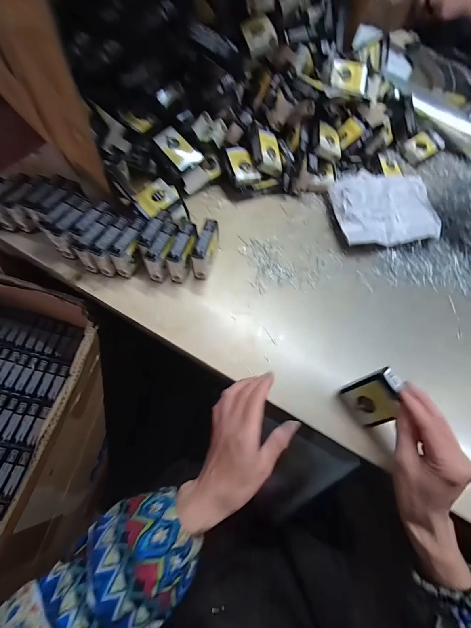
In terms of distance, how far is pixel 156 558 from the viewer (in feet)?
0.845

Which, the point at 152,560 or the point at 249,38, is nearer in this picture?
the point at 152,560

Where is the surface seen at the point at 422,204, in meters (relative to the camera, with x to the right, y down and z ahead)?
(0.333, -0.195, 0.513)

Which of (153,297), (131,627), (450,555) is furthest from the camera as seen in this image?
(153,297)

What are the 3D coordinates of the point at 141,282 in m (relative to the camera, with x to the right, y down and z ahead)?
(-0.142, -0.048, 0.438)

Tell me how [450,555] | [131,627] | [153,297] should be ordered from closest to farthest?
[131,627] → [450,555] → [153,297]

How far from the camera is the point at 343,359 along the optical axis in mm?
415

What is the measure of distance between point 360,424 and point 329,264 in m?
0.250

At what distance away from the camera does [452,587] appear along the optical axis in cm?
26.6

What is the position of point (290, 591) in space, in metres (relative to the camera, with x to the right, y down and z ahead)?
(0.082, 0.413, 0.429)

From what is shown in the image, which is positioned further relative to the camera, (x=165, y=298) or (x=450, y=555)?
(x=165, y=298)

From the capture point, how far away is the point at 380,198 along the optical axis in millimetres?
527

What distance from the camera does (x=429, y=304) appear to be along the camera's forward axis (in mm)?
468

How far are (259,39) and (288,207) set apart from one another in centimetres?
25.5

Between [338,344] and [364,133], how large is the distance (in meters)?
0.405

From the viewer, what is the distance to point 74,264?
1.464ft

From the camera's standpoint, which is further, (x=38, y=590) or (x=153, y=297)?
(x=153, y=297)

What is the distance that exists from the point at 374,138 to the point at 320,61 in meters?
0.182

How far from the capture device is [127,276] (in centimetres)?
42.6

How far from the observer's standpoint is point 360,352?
16.75 inches

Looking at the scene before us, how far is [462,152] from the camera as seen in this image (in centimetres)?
63.1

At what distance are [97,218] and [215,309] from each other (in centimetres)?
21.4

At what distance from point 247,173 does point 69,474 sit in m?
0.584
